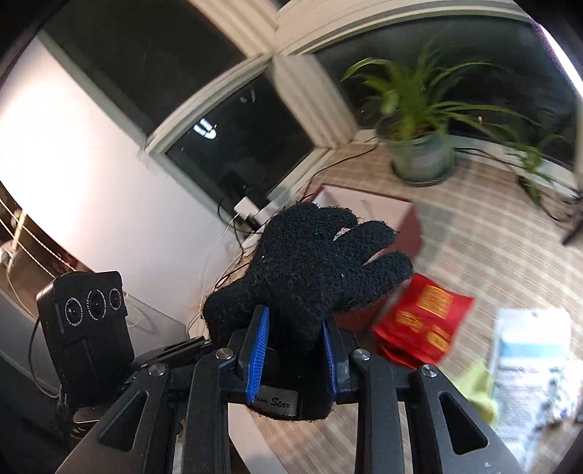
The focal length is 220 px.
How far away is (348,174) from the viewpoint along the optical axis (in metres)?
0.546

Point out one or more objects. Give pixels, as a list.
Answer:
- printed bag (532, 368)
- yellow cloth (477, 390)

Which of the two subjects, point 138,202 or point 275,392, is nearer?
point 275,392

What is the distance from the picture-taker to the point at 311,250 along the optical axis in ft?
0.453

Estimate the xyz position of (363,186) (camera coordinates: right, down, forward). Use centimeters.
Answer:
(16.5, -15.5, 48.8)

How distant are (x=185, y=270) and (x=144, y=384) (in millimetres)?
531

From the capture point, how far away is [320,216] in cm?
16.0

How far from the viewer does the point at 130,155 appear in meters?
0.359

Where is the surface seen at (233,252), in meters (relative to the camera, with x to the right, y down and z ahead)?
(-0.161, -0.003, 0.595)

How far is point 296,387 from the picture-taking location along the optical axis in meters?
0.103

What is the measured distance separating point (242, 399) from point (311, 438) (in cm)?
28.9

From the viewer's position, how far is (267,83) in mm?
512

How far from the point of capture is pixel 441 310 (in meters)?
0.221

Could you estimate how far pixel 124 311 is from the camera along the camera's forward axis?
0.485 ft

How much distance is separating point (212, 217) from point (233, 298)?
0.447 meters

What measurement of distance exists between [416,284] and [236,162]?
0.524m

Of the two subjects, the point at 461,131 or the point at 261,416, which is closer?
the point at 261,416

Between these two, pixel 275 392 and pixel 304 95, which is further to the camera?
pixel 304 95
